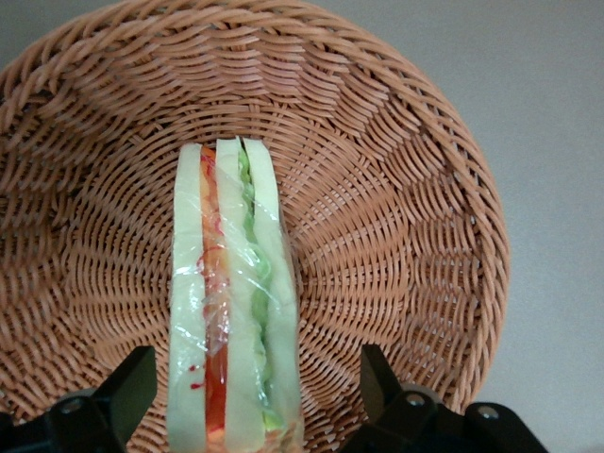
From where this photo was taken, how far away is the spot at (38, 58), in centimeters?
16.2
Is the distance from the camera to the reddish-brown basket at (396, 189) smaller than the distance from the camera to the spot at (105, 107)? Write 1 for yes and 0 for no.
0
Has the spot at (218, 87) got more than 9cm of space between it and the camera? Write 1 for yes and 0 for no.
1
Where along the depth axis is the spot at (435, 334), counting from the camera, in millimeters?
219
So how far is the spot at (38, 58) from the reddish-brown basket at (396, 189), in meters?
0.191
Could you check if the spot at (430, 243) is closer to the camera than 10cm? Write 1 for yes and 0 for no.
0
